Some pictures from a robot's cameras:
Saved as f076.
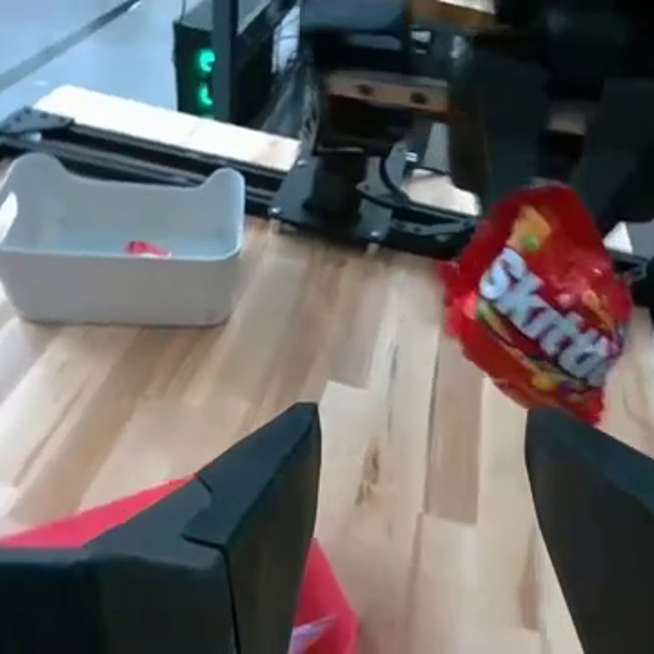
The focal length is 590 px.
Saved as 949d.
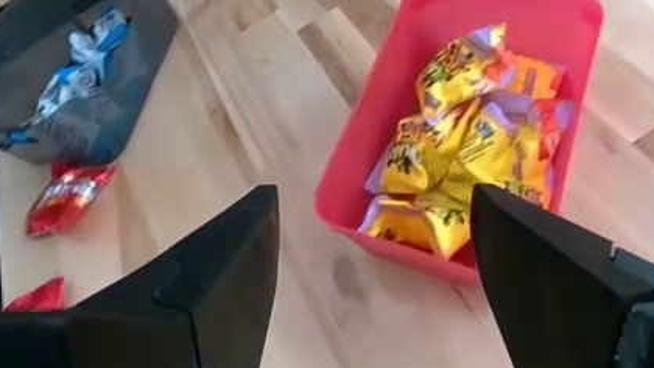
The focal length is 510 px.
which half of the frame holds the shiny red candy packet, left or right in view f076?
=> right
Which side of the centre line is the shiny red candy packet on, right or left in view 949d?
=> left
